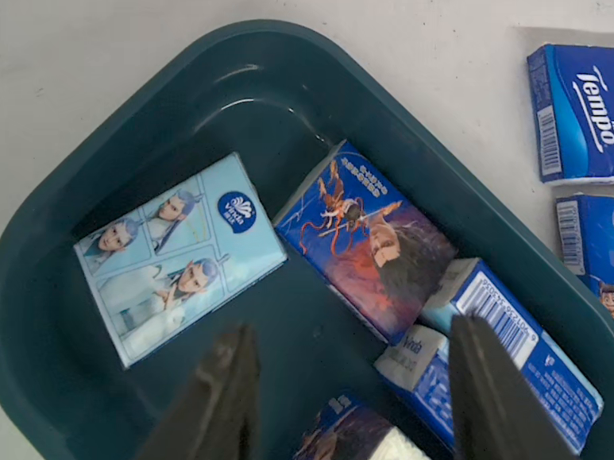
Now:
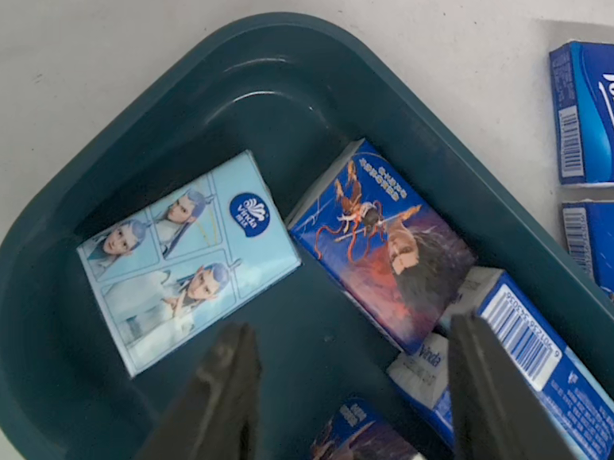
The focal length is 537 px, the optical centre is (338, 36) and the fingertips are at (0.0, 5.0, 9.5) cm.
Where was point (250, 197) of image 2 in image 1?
[237, 196]
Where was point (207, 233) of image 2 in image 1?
[196, 229]
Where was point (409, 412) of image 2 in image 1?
[392, 398]
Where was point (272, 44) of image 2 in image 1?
[255, 52]
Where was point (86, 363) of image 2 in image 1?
[84, 356]
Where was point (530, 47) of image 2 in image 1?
[508, 52]
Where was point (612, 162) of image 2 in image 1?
[588, 157]
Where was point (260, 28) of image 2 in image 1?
[240, 35]
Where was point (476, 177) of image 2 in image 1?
[455, 174]
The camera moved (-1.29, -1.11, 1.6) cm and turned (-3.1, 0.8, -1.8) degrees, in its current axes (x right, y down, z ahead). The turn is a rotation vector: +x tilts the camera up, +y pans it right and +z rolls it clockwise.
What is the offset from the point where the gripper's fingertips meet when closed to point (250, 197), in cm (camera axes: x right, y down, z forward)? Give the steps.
Match in image 1: (237, 196)
Lens distortion: small
With the camera's turn undone = (237, 196) rotated by (3.1, -0.8, 1.8) degrees = (226, 162)
Shift in y = 162 − 197 = -35 px
Pixels from centre = 162 − 36 = 126 px
Depth = (focal length × move down − pixels from centre × move ahead) / shift = (537 × (-1.11) − 126 × 1.6) / (-35) = (-596.07 − 201.6) / (-35) = -797.67 / (-35) = 22.8 cm
Right of the camera ≈ -3.7 cm
Down from the camera ≈ 6.4 cm
Offset = (right, down, depth) − fingertips = (-3.7, 6.4, 22.8) − (0.0, 5.0, 9.5) = (-3.7, 1.4, 13.3) cm
Would closing now pinch that exact spot? no
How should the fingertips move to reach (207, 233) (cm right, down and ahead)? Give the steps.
Match in image 1: (196, 229)
Lens distortion: small
With the camera's turn undone = (196, 229) rotated by (3.1, -0.8, 1.8) degrees = (185, 193)
Shift in y = 193 − 233 = -40 px
Pixels from centre = 193 − 36 = 157 px
Depth = (focal length × move down − pixels from centre × move ahead) / shift = (537 × (-1.11) − 157 × 1.6) / (-40) = (-596.07 − 251.2) / (-40) = -847.27 / (-40) = 21.2 cm
Right of the camera ≈ -5.2 cm
Down from the camera ≈ 7.3 cm
Offset = (right, down, depth) − fingertips = (-5.2, 7.3, 21.2) − (0.0, 5.0, 9.5) = (-5.2, 2.3, 11.7) cm
Would closing now pinch that exact spot? no
